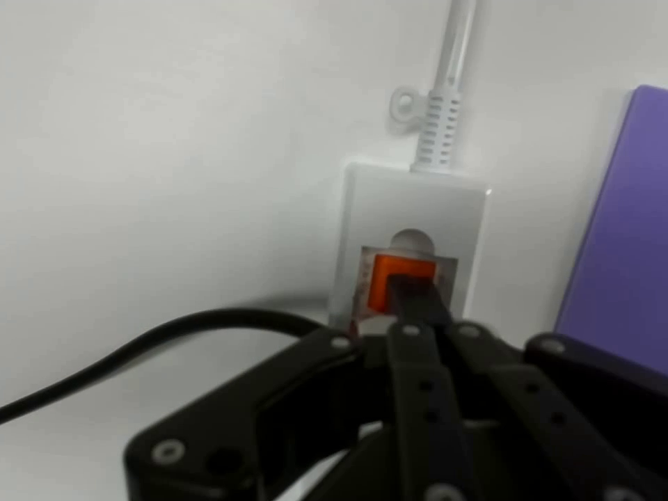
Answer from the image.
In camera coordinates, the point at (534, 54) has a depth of 0.199 metres.
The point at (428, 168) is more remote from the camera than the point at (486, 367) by 0.088 metres.
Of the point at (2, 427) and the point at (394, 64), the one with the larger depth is the point at (2, 427).
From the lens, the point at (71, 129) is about 0.205 metres away.
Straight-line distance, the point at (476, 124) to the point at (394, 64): 0.040 metres.
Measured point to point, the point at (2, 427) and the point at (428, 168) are 0.225 metres apart.
